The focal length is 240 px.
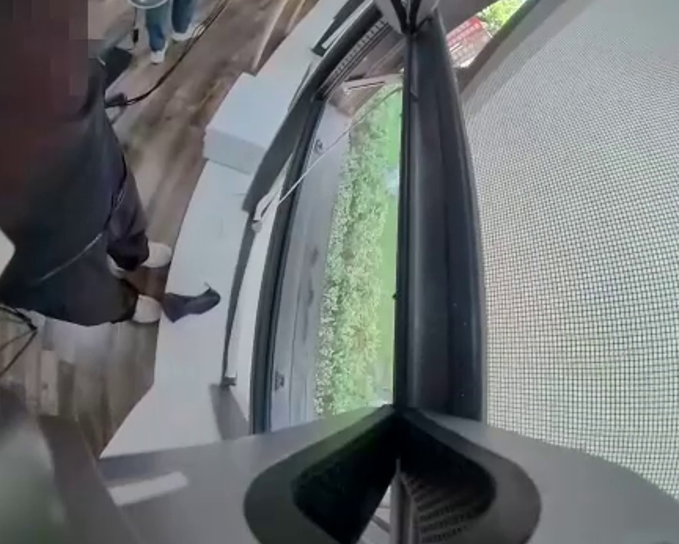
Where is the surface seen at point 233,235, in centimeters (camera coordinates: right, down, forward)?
(-54.1, -18.9, 121.0)

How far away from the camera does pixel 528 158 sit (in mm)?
263

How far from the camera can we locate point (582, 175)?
18.0 cm

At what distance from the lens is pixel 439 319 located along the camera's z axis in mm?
113

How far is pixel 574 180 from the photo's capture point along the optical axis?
19.1 centimetres

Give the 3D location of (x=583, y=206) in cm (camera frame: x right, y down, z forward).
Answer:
(27.2, -8.6, 17.7)

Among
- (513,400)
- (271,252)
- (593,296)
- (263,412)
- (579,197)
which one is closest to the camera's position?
(593,296)

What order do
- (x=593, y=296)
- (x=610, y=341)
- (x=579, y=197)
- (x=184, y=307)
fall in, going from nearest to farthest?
(x=610, y=341)
(x=593, y=296)
(x=579, y=197)
(x=184, y=307)

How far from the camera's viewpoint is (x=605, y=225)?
0.15 m

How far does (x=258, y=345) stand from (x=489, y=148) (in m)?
0.54

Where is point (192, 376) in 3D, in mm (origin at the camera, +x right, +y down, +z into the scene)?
(-672, 438, 961)

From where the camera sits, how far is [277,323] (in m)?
0.41

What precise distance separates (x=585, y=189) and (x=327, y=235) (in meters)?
0.47

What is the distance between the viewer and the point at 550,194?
224mm

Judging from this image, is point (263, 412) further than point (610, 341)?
Yes

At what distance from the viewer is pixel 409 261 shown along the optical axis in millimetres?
119

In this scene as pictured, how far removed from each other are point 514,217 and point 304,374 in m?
0.45

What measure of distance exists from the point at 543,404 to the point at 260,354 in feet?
1.41

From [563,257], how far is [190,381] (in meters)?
1.29

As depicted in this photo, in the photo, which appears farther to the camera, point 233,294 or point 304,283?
point 233,294

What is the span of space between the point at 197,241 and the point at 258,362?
94.8 centimetres

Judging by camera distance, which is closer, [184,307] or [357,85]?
[357,85]

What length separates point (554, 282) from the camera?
205mm
